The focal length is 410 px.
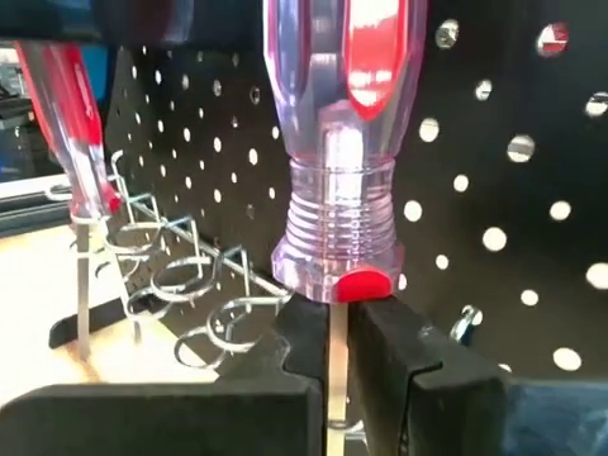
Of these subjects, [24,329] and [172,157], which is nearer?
[172,157]

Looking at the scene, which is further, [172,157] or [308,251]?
[172,157]

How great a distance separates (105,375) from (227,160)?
177 mm

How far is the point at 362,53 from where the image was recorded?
73 millimetres

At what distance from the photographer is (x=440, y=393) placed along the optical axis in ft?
0.177

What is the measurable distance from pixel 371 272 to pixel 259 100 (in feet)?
0.347

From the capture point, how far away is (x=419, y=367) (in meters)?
0.062

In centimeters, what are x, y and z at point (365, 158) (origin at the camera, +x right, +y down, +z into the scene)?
(1.2, -1.4, 8.2)

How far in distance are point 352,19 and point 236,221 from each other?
132mm

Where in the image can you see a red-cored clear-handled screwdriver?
(340, 139)

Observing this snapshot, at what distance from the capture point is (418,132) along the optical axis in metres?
0.119

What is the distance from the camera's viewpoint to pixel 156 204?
241 mm

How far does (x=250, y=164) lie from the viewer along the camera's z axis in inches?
7.01

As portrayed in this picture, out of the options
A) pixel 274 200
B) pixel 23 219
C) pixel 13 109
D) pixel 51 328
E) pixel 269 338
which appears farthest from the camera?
pixel 13 109

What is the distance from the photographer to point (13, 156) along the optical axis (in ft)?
6.531

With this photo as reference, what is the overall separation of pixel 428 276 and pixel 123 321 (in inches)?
10.50

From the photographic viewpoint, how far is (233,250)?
0.645 ft

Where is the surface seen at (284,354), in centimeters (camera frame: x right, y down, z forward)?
(-0.3, 2.0, 6.4)
